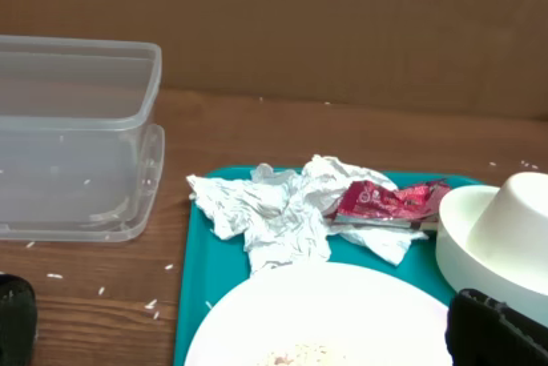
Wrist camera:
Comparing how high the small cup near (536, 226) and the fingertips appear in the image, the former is higher.
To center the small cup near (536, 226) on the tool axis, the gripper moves 0.189 metres right and 0.092 metres down.
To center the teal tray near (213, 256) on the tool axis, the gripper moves 0.022 metres left and 0.147 metres down.
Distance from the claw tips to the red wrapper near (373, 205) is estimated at 0.271 metres.
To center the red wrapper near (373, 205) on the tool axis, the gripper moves 0.104 metres right and 0.117 metres down.
